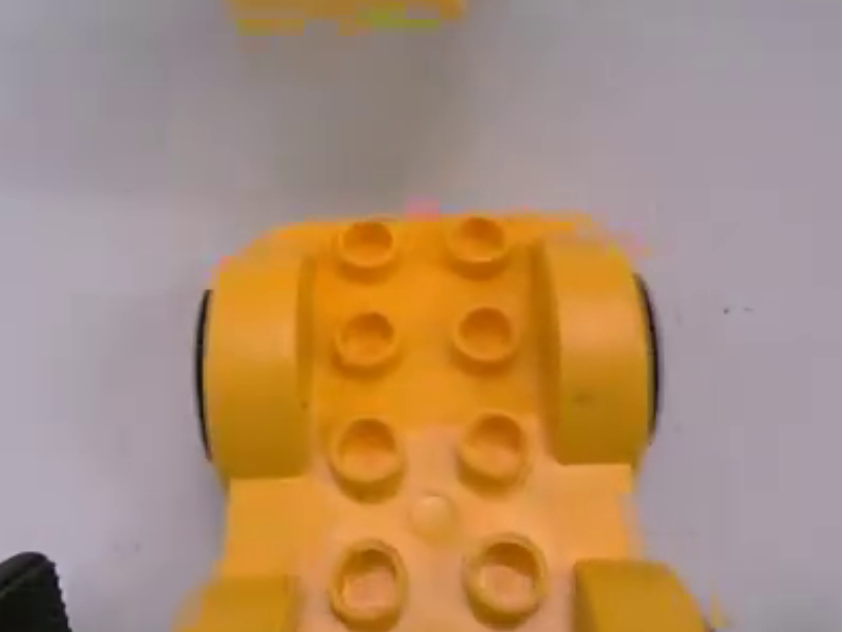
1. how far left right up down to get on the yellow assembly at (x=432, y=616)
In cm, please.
left by 0.3 centimeters and down by 0.2 centimeters
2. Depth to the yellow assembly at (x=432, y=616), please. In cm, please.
9.4 centimeters
